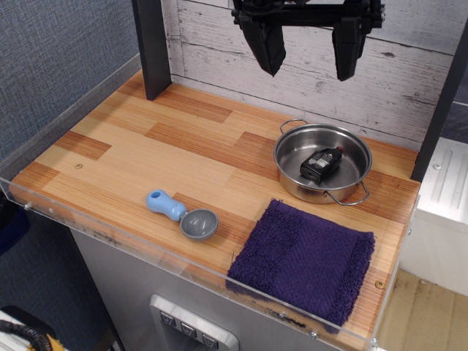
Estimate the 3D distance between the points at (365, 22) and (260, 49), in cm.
7.4
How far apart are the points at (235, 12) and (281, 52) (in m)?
0.049
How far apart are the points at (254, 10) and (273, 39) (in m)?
0.029
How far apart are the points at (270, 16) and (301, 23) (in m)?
0.022
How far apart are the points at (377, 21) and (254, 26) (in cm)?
7.9
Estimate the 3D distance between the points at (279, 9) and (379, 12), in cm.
6.5
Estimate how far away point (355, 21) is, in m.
0.266
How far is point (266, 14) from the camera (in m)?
0.298
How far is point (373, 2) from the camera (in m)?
0.263
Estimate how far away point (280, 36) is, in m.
0.330
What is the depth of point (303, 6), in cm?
29.2
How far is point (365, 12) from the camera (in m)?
0.270
